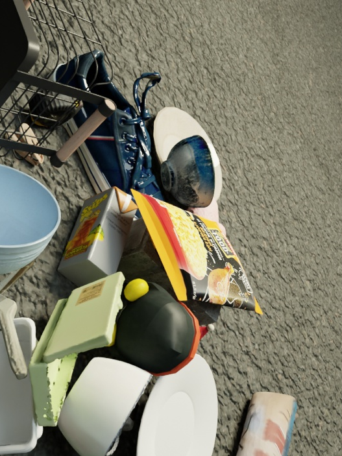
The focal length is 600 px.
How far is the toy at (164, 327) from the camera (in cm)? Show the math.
Edge pixels: (121, 293), (203, 334)
Actual size: about 10.8 cm
Size in the image = sqrt((203 - 121)^2 + (334 - 293)^2) = 92 px
Depth = focal length * actual size / size in the image = 600 * 10.8 / 92 = 70.4 cm
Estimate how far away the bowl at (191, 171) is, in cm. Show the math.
Edge pixels: (193, 135), (192, 207)
Actual size: about 11.1 cm
Size in the image = sqrt((193 - 192)^2 + (207 - 135)^2) = 72 px
Depth = focal length * actual size / size in the image = 600 * 11.1 / 72 = 92.5 cm
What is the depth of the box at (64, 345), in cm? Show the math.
Edge pixels: (119, 271), (37, 423)
Actual size: about 18.2 cm
Size in the image = sqrt((119 - 37)^2 + (423 - 271)^2) = 173 px
Depth = focal length * actual size / size in the image = 600 * 18.2 / 173 = 63.1 cm
